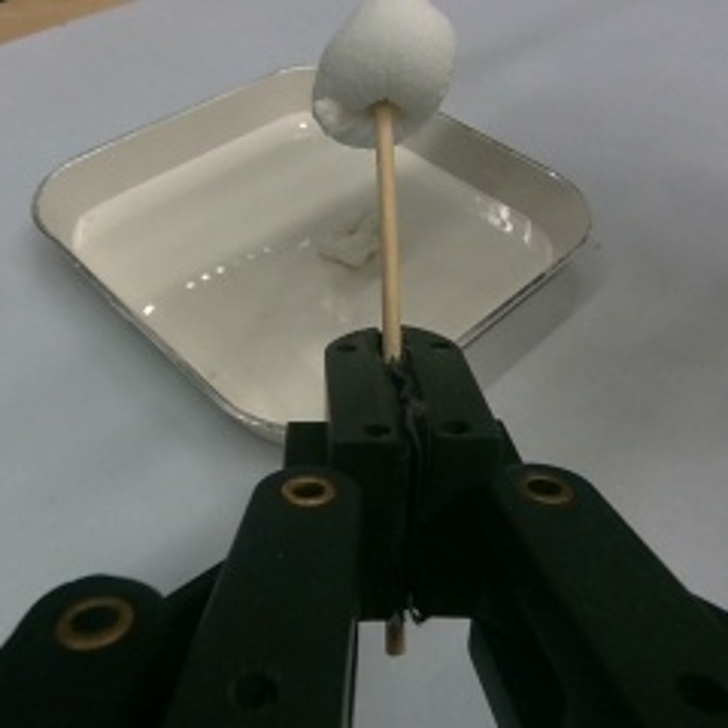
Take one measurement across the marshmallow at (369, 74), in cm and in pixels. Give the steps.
Real span: about 2.6 cm
Edges: (320, 74), (450, 74)
Span in pixels = 450 - 320 = 130 px
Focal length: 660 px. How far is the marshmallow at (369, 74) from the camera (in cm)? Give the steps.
Distance from the camera = focal length * real span / span in pixels = 660 * 2.6 / 130 = 13.2 cm
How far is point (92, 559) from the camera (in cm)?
16.1
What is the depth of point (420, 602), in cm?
8.2
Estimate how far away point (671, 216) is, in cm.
25.2
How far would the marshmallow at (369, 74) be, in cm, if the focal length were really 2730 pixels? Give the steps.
Distance from the camera = focal length * real span / span in pixels = 2730 * 2.6 / 130 = 54.6 cm
